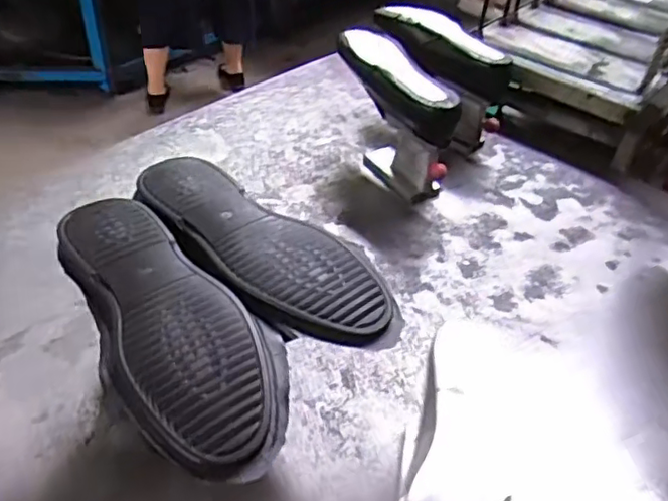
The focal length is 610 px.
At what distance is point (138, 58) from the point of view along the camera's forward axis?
99.32 inches

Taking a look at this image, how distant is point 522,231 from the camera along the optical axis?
3.020 feet

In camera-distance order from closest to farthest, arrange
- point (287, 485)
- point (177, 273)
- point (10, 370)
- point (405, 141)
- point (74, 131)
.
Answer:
point (177, 273) < point (287, 485) < point (10, 370) < point (405, 141) < point (74, 131)

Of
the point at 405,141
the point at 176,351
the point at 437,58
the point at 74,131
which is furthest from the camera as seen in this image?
the point at 74,131

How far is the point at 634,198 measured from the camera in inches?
41.48

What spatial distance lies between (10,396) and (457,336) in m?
0.511

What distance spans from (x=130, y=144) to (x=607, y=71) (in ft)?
2.937

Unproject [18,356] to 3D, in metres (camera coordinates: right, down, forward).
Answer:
(-0.356, 0.120, 0.688)

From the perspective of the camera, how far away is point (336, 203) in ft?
3.113

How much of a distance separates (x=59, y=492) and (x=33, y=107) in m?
2.319

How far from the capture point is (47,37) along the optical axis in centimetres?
252.0

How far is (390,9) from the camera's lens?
1.119 m

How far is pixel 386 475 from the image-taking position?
2.035 ft

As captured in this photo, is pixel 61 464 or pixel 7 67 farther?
pixel 7 67

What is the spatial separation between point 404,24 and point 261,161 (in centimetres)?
34.1

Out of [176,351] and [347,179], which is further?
[347,179]

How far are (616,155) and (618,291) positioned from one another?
13.54 inches

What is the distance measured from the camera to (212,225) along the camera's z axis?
1.930 ft

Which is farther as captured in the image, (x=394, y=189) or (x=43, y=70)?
(x=43, y=70)

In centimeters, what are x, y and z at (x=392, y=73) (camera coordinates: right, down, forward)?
(8.8, -26.4, 91.2)

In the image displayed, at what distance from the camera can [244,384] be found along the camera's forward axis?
46.2 cm

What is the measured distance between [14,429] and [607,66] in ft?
3.767

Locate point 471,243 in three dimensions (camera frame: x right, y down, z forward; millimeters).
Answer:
(203, -10, 901)
